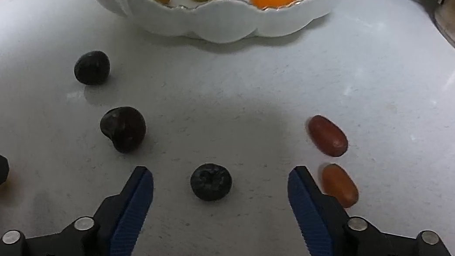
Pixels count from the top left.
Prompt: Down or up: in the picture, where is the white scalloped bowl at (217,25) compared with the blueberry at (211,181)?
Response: Up.

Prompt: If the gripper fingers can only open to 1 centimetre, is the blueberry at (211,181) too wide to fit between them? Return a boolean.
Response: True

